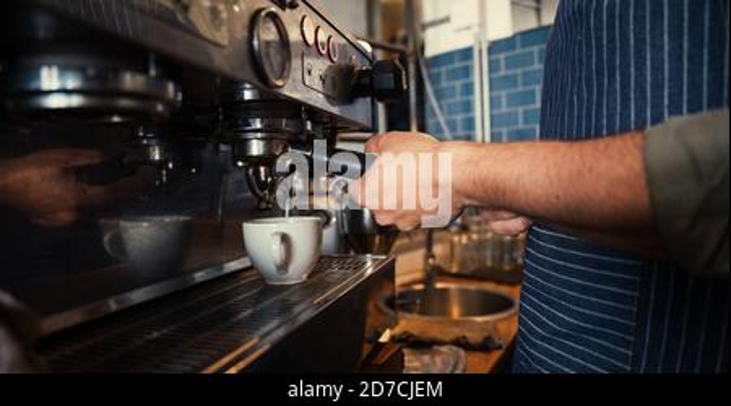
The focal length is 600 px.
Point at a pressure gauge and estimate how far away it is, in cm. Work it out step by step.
Position in the image: (272, 47)
Edge pixels: (265, 8), (278, 86)
Size in the image = sqrt((278 - 265)**2 + (86 - 8)**2) = 79 px
Actual size ~ 7.3 cm
Distance from the camera = focal length * actual size / size in the image = 600 * 7.3 / 79 = 55.4 cm
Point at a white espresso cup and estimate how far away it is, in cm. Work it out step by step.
Position in the image: (283, 247)
Edge pixels: (244, 244), (319, 250)
Size in the image = sqrt((319 - 244)**2 + (250 - 244)**2) = 75 px
Actual size ~ 9.4 cm
Distance from the camera = focal length * actual size / size in the image = 600 * 9.4 / 75 = 75.2 cm
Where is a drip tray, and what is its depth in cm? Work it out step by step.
Position in the image: (233, 325)
Edge pixels: (47, 358), (392, 283)
Size in the image = sqrt((392 - 47)**2 + (358 - 283)**2) = 353 px
Actual size ~ 36.5 cm
Distance from the camera = focal length * actual size / size in the image = 600 * 36.5 / 353 = 62.0 cm
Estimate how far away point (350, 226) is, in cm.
107.3
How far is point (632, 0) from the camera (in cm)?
63.2
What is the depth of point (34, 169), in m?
0.614
